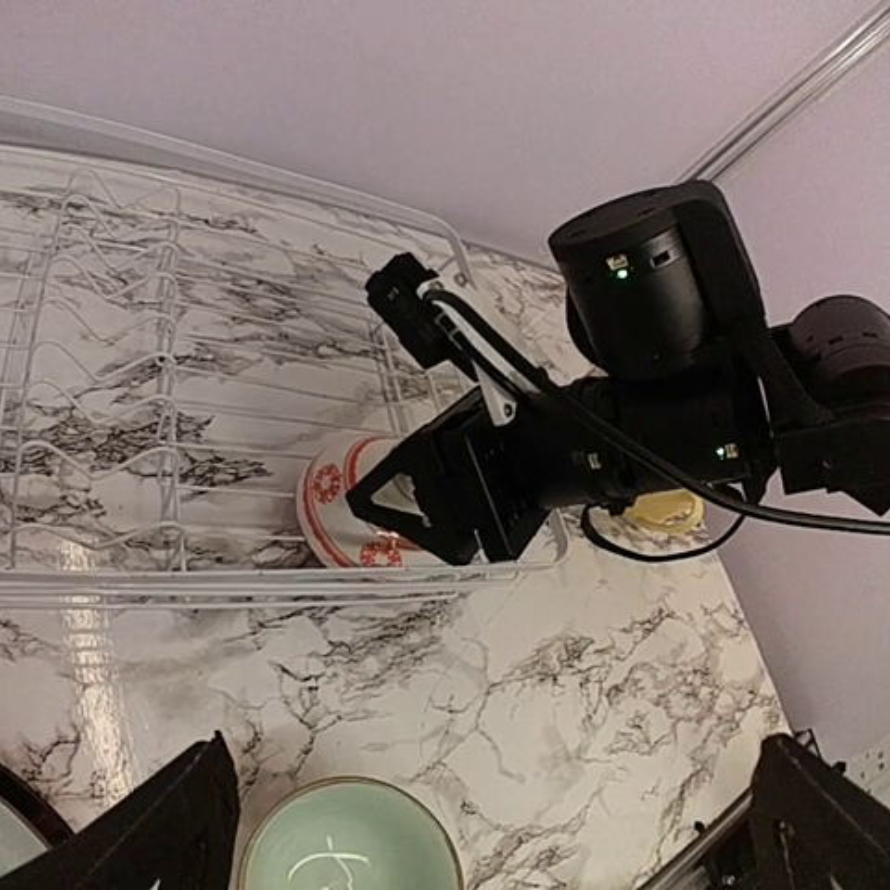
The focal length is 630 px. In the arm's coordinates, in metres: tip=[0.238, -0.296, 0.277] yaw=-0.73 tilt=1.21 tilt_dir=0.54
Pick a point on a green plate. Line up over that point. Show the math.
Green plate: pixel (345, 833)
Going straight down, the gripper lands at: (169, 817)
Gap right in the image: about 0.082 m
Gap up in the image: about 0.005 m (measured parallel to the ground, though from here the point appears below the landing spot)
Image right, in the arm's axes = (cos(yaw), sin(yaw)) = (cos(-0.73), sin(-0.73)) = (0.745, -0.667)
Image up, in the arm's axes = (-sin(yaw), cos(yaw)) = (0.667, 0.745)
Move = gap right * image right + gap up * image up = 0.082 * (0.745, -0.667) + 0.005 * (0.667, 0.745) = (0.064, -0.051) m
Target = tip + move = (0.238, -0.296) + (0.064, -0.051) = (0.302, -0.347) m
Distance to move = sqrt(0.064^2 + (-0.051)^2) = 0.082 m
Lined up before moving (within 0.02 m)? 0.082 >= 0.02, so no
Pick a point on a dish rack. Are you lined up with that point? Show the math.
Dish rack: pixel (130, 329)
Going straight down, the gripper lands at: (169, 817)
Gap right in the image: about -0.113 m
Gap up in the image: about 0.300 m
Image right, in the arm's axes = (cos(yaw), sin(yaw)) = (cos(-0.73), sin(-0.73)) = (0.745, -0.667)
Image up, in the arm's axes = (-sin(yaw), cos(yaw)) = (0.667, 0.745)
Move = gap right * image right + gap up * image up = -0.113 * (0.745, -0.667) + 0.300 * (0.667, 0.745) = (0.116, 0.299) m
Target = tip + move = (0.238, -0.296) + (0.116, 0.299) = (0.354, 0.003) m
Distance to move = sqrt(0.116^2 + 0.299^2) = 0.321 m
Lined up (within 0.02 m)? 0.321 >= 0.02, so no
